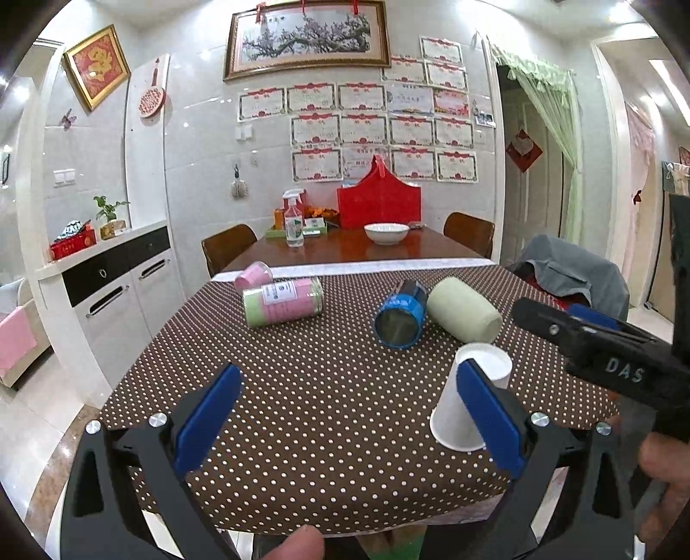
<question>To bring the camera into contact with one of the pink roll near column 257, row 275 or the blue can near column 399, row 322, which needs more travel?</question>
<answer>the pink roll</answer>
<question>Would cropping away the left half of the photo leave the cup near column 453, row 428 in it?</question>
<answer>yes</answer>
<question>Would moving the gripper rightward in the image take it from the pink roll near column 257, row 275 toward the blue can near column 399, row 322?</question>
<answer>yes</answer>
<question>Would 'it's to the left of the cup near column 453, row 428' be a correct hint for locating the pink roll near column 257, row 275 in this photo?</question>
<answer>yes</answer>
<question>A time-of-flight sensor at the camera times light round trips. Which gives the longer round trip: the cup near column 453, row 428 or the blue can near column 399, row 322?</question>
<answer>the blue can</answer>
<question>Sorting by position in the frame with the highest in the image listed first, which of the cup near column 453, row 428 or the blue can near column 399, row 322 comes first?</question>
<answer>the blue can</answer>
